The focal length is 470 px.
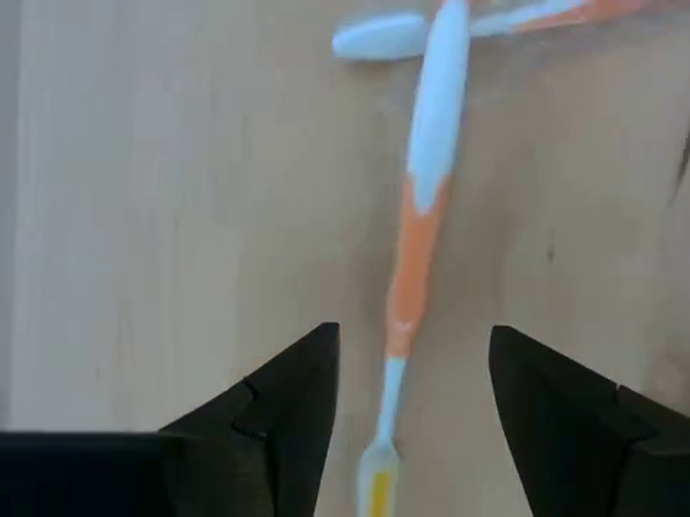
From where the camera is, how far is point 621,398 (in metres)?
0.07

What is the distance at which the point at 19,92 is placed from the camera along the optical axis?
0.18m

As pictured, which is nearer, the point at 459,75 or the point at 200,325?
the point at 459,75

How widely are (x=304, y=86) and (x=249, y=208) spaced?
0.155ft

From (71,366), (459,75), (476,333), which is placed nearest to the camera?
(459,75)

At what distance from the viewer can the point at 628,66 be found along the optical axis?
0.14 metres

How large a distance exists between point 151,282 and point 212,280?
24 mm

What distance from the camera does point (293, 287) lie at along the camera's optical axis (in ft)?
0.56

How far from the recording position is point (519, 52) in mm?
149

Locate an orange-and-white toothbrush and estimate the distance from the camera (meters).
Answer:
(419, 216), 0.154 meters

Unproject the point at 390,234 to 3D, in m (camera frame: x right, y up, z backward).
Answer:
(0.016, 0.008, -0.162)

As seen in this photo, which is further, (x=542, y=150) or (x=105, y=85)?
(x=105, y=85)

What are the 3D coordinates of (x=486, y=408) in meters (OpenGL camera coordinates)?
(0.050, -0.053, -0.160)

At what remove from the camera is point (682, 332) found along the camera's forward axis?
5.75 inches

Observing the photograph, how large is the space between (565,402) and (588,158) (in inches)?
4.21

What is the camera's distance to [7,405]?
19.7 centimetres

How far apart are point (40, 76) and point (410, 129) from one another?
0.14m

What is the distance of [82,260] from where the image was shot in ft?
0.61
